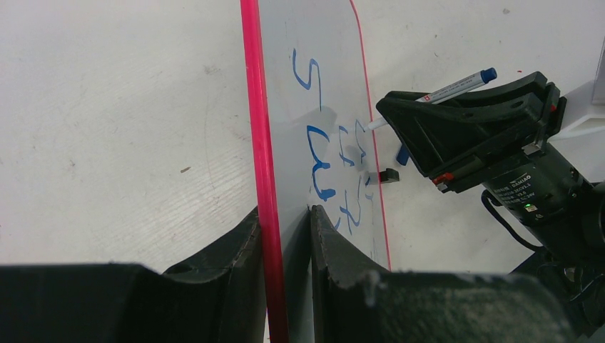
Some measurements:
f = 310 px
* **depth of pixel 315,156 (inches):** 6
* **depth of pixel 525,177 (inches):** 9
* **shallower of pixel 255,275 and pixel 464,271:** pixel 255,275
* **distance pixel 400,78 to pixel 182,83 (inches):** 11
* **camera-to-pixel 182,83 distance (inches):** 15
